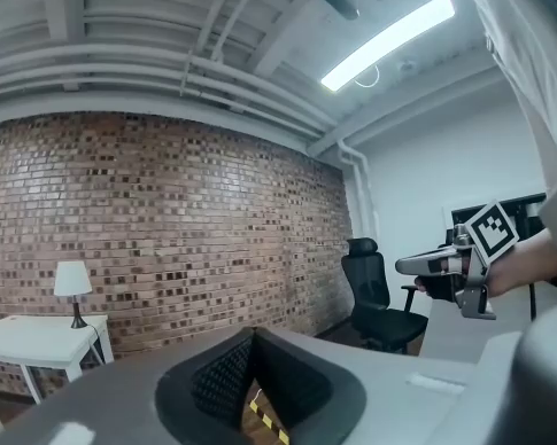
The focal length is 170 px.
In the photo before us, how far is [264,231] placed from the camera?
5.417ft

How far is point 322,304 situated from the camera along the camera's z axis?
196.3 cm

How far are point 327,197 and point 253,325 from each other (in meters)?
1.890

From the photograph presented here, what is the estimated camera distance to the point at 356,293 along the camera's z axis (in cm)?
140.0

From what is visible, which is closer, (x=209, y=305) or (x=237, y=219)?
(x=209, y=305)

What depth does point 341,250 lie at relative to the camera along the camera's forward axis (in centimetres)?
241.4

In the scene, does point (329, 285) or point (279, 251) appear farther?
point (329, 285)

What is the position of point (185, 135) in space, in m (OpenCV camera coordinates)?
(-0.801, -0.800, 1.346)

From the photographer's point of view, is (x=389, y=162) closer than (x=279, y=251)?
No

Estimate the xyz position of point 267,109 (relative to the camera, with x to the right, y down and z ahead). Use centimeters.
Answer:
(-10.1, -131.9, 185.7)

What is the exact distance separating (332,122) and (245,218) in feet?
5.292

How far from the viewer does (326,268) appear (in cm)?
212.5

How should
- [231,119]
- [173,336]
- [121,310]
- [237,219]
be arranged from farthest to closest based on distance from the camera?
[231,119] > [237,219] > [173,336] > [121,310]

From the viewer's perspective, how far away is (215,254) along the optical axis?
130.2cm

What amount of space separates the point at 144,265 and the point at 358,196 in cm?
260.7

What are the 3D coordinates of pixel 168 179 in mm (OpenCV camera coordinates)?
(-849, -360, 1185)

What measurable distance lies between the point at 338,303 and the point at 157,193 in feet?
7.927

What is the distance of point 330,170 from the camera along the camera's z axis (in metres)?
2.661

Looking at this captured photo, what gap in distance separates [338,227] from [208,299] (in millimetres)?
1960

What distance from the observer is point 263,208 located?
1702mm

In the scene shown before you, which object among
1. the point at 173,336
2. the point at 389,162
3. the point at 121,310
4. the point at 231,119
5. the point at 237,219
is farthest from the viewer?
the point at 389,162

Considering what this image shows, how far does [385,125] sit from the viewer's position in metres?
1.841

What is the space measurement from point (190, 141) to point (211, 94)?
492mm
